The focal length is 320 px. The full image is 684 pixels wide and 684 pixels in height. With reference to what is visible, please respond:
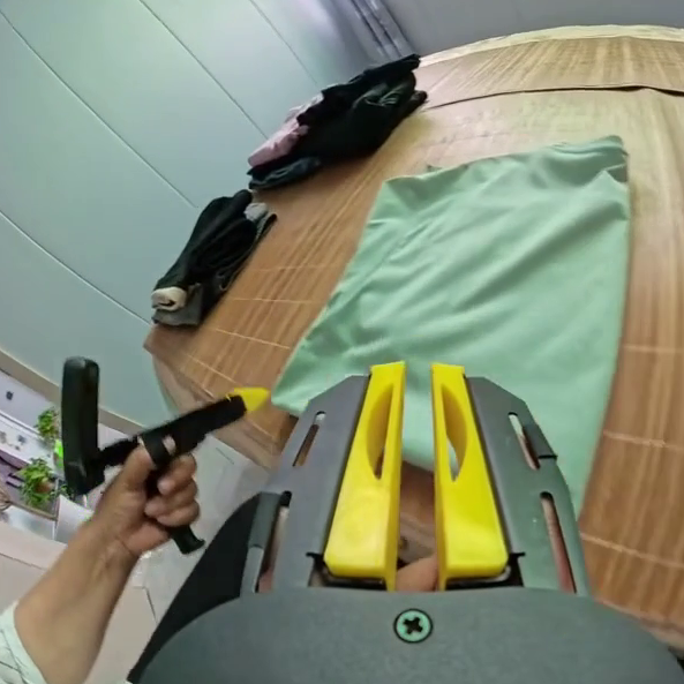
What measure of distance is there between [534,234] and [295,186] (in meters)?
0.815

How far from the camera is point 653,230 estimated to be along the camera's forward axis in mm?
234

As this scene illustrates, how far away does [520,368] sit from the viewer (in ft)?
0.813

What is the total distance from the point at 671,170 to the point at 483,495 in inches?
20.80

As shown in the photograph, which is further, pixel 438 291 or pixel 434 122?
pixel 434 122

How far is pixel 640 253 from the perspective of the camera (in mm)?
233

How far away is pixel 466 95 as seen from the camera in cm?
69.7

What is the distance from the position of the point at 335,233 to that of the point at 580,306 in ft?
1.528

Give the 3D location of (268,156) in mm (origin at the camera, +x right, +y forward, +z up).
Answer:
(-269, 988, 609)

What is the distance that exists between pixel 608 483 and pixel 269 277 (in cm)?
65.9

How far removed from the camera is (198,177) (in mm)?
1711

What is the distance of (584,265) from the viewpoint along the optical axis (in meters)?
0.258

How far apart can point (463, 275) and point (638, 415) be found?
0.763 ft

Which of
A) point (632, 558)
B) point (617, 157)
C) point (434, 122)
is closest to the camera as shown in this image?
point (632, 558)

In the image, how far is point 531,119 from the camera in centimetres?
47.4

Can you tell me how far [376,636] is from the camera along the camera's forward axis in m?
0.038

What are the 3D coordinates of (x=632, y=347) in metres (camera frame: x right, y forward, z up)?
(0.246, 0.200, 0.003)

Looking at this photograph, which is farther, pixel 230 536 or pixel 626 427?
pixel 230 536

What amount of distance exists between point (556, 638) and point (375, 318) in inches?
13.88

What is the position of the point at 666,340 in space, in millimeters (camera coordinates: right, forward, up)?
(274, 181, 11)

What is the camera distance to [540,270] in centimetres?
28.7

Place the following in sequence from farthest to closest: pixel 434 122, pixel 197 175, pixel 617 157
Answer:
pixel 197 175
pixel 434 122
pixel 617 157

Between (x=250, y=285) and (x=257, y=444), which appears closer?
(x=257, y=444)
